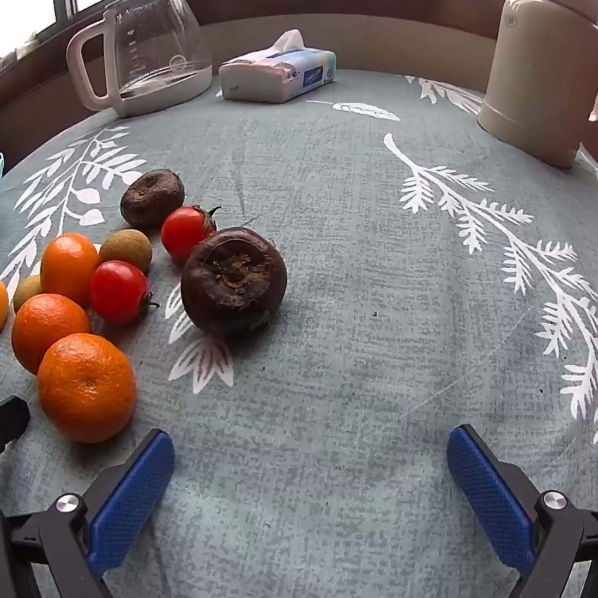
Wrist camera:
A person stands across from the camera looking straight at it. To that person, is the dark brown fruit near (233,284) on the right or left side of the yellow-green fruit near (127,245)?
left
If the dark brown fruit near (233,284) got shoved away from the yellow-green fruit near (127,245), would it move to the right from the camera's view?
yes
